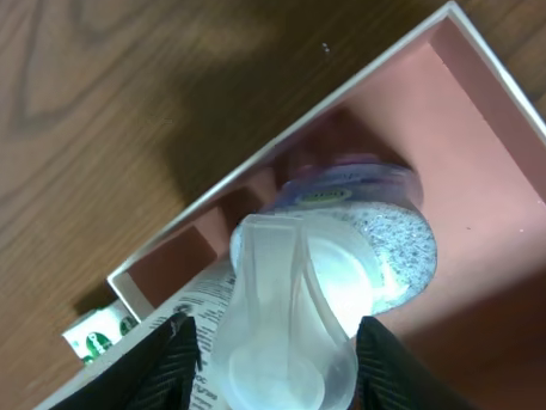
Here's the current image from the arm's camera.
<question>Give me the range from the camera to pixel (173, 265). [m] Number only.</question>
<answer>0.234</answer>
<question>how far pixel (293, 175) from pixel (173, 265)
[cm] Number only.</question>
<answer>9.3</answer>
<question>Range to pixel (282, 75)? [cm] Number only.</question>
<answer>23.5</answer>
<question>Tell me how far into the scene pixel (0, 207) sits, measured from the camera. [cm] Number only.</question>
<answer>33.2</answer>
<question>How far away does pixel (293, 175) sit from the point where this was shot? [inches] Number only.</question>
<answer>9.8</answer>
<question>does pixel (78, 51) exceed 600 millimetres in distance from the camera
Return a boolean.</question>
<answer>False</answer>
